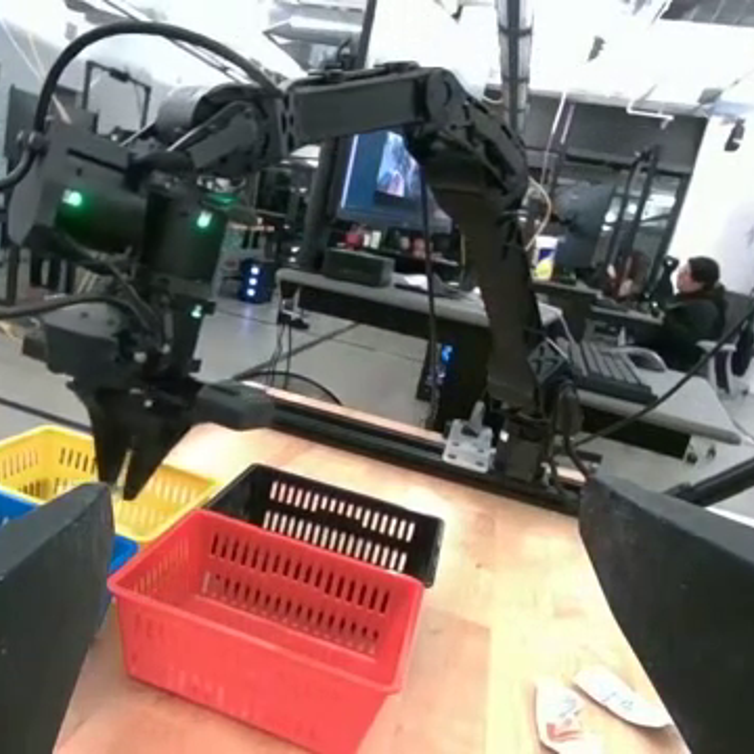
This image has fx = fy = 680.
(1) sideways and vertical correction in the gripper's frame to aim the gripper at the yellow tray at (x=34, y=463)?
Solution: Left by 19.6 centimeters, then down by 17.6 centimeters.
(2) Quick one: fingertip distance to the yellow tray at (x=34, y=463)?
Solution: About 44.7 centimeters.
